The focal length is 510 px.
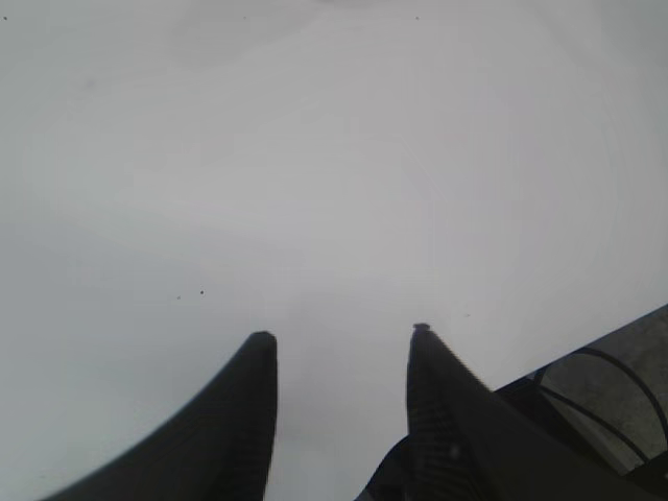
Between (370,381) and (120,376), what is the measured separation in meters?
0.143

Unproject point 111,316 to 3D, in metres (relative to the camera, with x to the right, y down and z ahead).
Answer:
(-0.122, 0.046, 0.283)

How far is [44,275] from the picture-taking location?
0.906 feet

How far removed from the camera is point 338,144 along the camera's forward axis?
31.5cm

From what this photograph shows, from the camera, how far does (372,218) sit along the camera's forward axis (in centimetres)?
31.8

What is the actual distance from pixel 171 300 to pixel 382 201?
138mm

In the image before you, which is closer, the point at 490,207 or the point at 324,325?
the point at 324,325

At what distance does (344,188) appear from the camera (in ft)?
1.033

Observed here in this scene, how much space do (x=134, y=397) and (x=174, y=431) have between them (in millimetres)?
231

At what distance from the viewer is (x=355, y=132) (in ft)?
1.040

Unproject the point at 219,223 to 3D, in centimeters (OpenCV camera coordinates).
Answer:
(-6.6, -0.6, 29.7)

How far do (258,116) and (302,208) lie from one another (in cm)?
6.0

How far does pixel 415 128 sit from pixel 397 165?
0.087 ft

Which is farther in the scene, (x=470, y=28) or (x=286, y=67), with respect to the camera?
(x=470, y=28)

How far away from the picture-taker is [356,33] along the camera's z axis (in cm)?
31.9

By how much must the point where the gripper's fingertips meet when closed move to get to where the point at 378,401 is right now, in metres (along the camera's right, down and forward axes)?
(0.025, 0.071, 0.196)

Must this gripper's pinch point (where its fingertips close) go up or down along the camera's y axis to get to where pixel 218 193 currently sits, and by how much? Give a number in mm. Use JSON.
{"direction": "up", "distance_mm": 55}

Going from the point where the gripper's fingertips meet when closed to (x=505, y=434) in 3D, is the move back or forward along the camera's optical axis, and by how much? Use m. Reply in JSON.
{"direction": "back", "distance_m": 0.045}

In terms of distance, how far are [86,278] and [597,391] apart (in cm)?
121.1

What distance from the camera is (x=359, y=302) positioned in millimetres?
315

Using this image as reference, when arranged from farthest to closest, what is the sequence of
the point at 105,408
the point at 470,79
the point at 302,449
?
the point at 470,79
the point at 302,449
the point at 105,408

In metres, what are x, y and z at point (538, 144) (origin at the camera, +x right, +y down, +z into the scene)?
(0.136, -0.060, 0.346)

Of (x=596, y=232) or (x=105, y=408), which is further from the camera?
(x=596, y=232)

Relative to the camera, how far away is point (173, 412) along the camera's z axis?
289mm

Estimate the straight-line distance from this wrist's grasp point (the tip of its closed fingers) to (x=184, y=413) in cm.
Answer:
4.6

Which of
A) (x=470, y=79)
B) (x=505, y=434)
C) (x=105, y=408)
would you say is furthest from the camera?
(x=470, y=79)

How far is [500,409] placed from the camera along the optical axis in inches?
3.30
